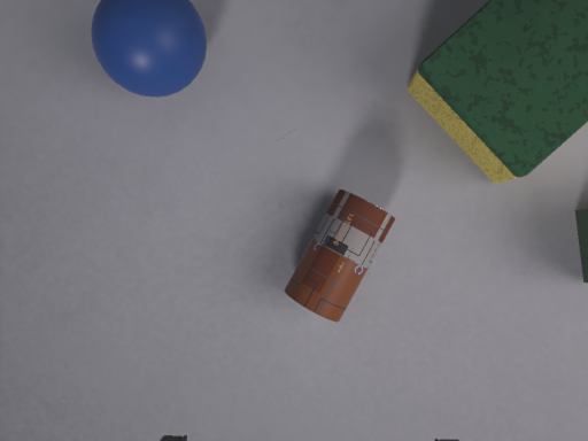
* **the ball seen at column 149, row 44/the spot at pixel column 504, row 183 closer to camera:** the ball seen at column 149, row 44
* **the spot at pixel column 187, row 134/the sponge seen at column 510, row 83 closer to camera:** the sponge seen at column 510, row 83
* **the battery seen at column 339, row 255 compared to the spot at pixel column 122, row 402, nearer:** the battery seen at column 339, row 255
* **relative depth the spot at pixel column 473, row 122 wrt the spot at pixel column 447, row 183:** -3.7 cm
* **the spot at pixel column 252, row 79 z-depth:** 27.3 cm
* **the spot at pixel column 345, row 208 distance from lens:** 23.8 cm
